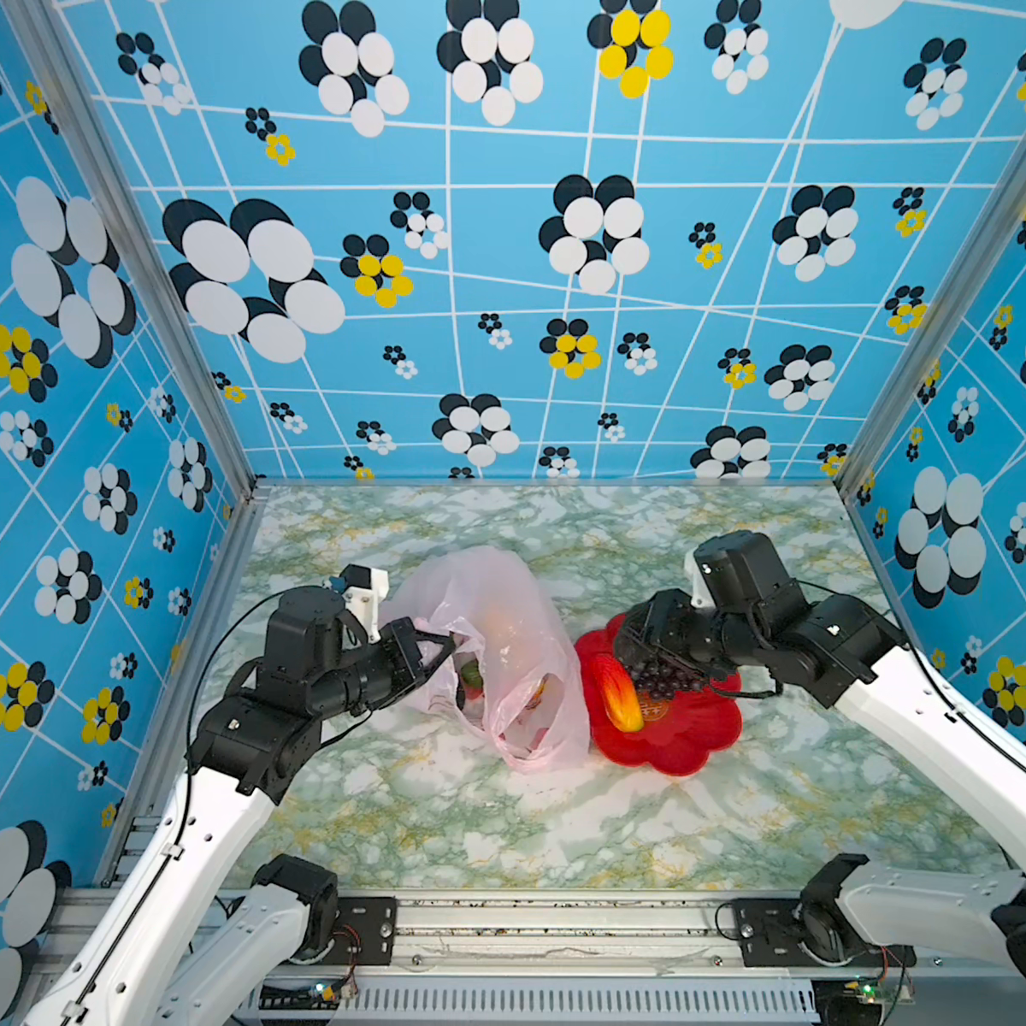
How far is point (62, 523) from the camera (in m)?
0.777
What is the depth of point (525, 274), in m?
0.958
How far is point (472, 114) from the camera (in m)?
0.803
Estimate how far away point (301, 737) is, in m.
0.512
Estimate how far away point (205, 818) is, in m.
0.459
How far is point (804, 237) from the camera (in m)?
0.909
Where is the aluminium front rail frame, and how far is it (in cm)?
(461, 959), 74.0 cm
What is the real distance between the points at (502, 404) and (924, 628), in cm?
81.9
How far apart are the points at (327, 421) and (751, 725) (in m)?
0.882
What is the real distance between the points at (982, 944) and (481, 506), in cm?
90.0
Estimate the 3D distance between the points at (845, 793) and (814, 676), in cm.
48.6
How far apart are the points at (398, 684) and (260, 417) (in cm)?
73.9
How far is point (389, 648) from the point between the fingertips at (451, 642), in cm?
10.3
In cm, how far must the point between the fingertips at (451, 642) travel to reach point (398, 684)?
10.4
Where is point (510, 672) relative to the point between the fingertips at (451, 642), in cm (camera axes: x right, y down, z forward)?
6.8, 5.6, 10.5
